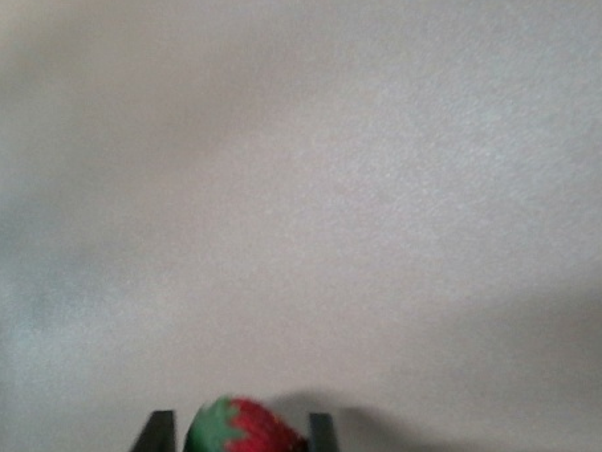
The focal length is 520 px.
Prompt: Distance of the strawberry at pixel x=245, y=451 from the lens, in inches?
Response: The depth is 5.3 in.

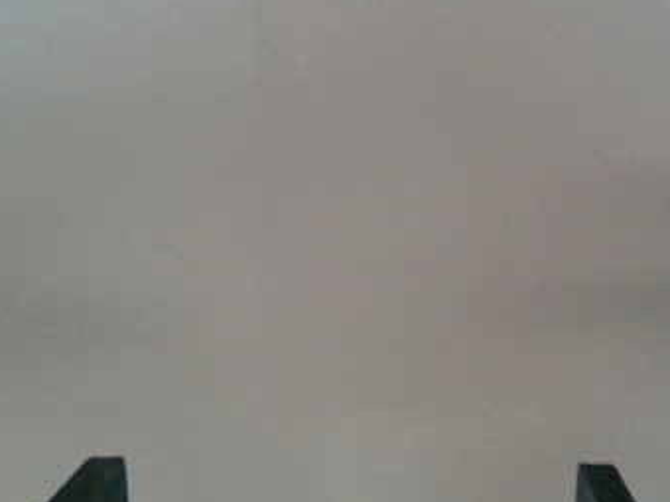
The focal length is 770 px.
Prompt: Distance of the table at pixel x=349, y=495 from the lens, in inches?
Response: The depth is 25.3 in.

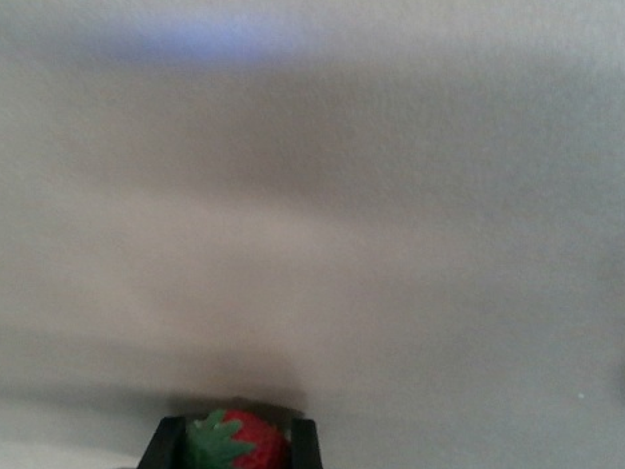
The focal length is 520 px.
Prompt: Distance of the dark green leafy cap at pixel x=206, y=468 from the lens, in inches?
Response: The depth is 5.3 in.

